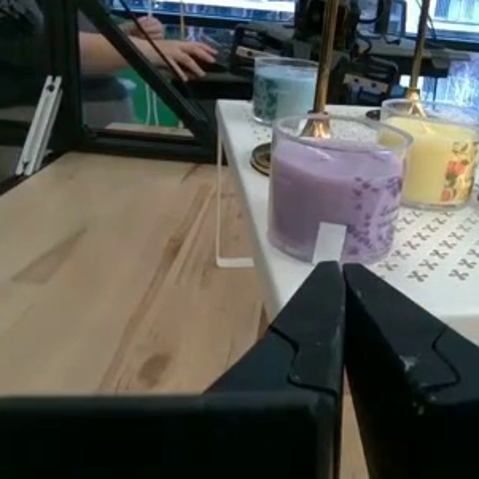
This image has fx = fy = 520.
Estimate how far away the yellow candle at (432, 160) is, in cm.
23.9
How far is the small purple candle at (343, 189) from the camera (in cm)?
18.8
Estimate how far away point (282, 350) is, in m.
0.07
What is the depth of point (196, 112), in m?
0.75
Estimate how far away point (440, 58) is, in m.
1.26
